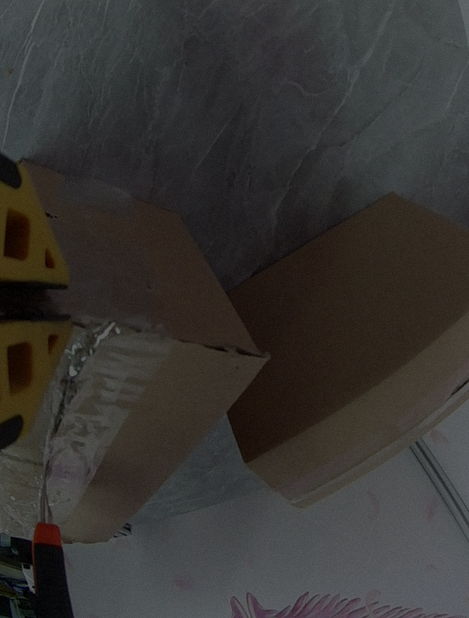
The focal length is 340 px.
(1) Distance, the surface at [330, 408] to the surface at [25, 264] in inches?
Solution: approx. 6.5 inches
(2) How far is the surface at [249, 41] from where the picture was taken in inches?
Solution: approx. 7.0 inches
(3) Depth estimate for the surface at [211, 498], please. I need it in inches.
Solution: approx. 23.9 inches
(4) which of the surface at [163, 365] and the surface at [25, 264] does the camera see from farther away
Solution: the surface at [163, 365]
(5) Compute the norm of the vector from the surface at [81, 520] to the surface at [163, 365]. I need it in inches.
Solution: approx. 6.3 inches
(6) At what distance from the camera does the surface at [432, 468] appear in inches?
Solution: approx. 24.1 inches
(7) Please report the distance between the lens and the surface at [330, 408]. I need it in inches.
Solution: approx. 6.9 inches
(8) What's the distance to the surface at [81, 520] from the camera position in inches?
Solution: approx. 6.8 inches
